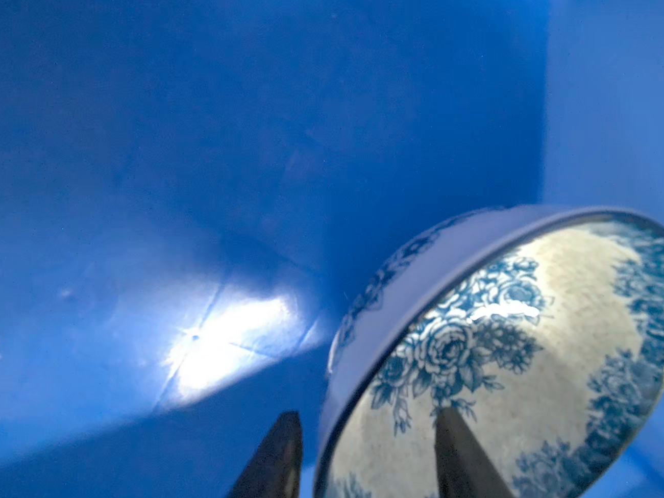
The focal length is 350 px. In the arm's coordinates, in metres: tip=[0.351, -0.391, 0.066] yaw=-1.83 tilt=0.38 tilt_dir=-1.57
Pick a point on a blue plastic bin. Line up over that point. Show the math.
Blue plastic bin: at (170, 126)
Going straight down, the gripper lands at: (319, 338)
Gap right in the picture ≈ -0.038 m
Gap up in the picture ≈ 0.073 m
Picture right, in the arm's axes = (cos(yaw), sin(yaw)) = (cos(-1.83), sin(-1.83)) = (-0.256, -0.967)
Picture up, in the arm's axes = (-sin(yaw), cos(yaw)) = (0.967, -0.256)
Move = gap right * picture right + gap up * picture up = -0.038 * (-0.256, -0.967) + 0.073 * (0.967, -0.256) = (0.080, 0.018) m
Goal = tip + move = (0.351, -0.391) + (0.080, 0.018) = (0.431, -0.373) m
Length of the move = sqrt(0.080^2 + 0.018^2) = 0.082 m
Lined up to begin with (within 0.02 m)? 0.082 >= 0.02, so no
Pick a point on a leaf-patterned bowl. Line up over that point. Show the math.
Leaf-patterned bowl: at (520, 318)
Going straight down, the gripper lands at: (319, 338)
Gap right in the picture ≈ 0.076 m
Gap up in the picture ≈ 0.004 m
Picture right, in the arm's axes = (cos(yaw), sin(yaw)) = (cos(-1.83), sin(-1.83)) = (-0.256, -0.967)
Picture up, in the arm's axes = (-sin(yaw), cos(yaw)) = (0.967, -0.256)
Move = gap right * picture right + gap up * picture up = 0.076 * (-0.256, -0.967) + 0.004 * (0.967, -0.256) = (-0.016, -0.075) m
Goal = tip + move = (0.351, -0.391) + (-0.016, -0.075) = (0.335, -0.466) m
Length of the move = sqrt((-0.016)^2 + (-0.075)^2) = 0.077 m
Lined up to begin with (within 0.02 m)? 0.077 >= 0.02, so no
